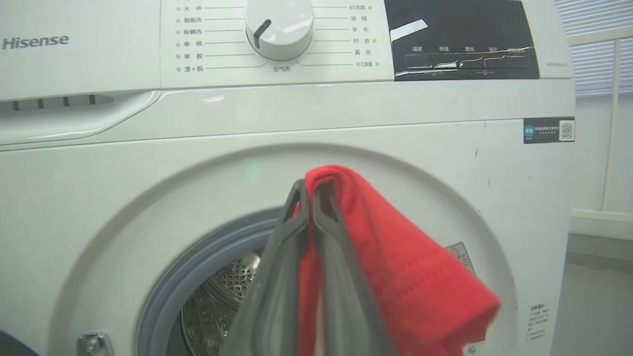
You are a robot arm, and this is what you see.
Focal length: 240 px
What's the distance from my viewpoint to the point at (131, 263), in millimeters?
224 millimeters
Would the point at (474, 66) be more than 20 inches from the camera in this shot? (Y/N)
N
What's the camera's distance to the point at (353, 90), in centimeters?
21 centimeters
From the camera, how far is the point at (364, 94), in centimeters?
21 centimeters
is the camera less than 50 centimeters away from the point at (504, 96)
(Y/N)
Y
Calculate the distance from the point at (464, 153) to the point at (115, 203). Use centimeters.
31 centimeters
